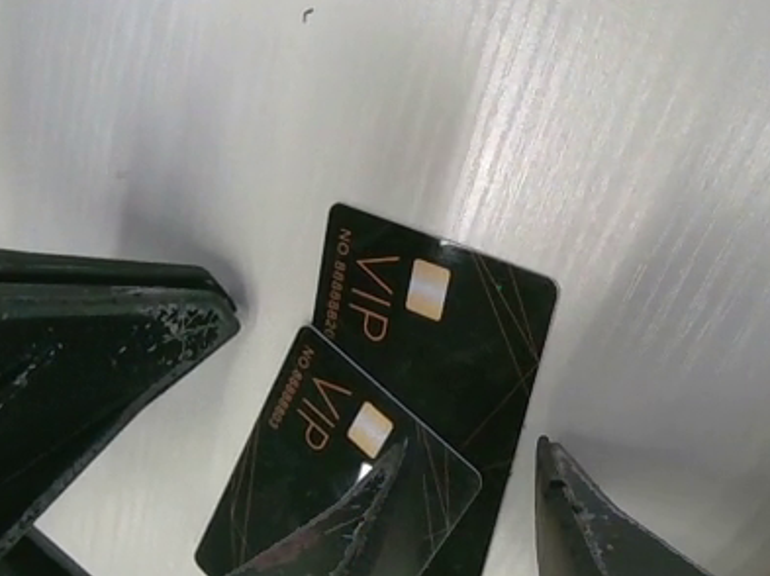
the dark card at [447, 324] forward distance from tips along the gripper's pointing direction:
0.02 m.
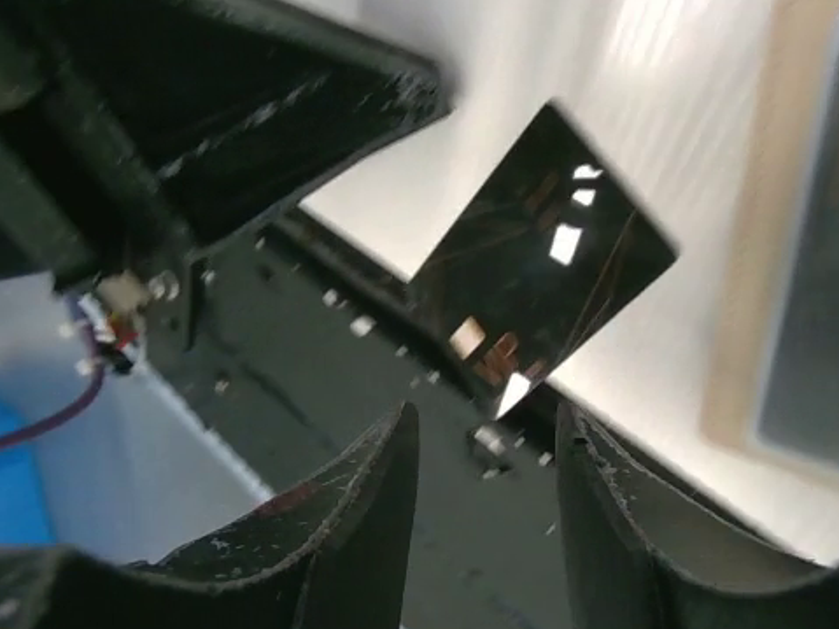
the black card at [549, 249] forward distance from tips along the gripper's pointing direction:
0.06 m.
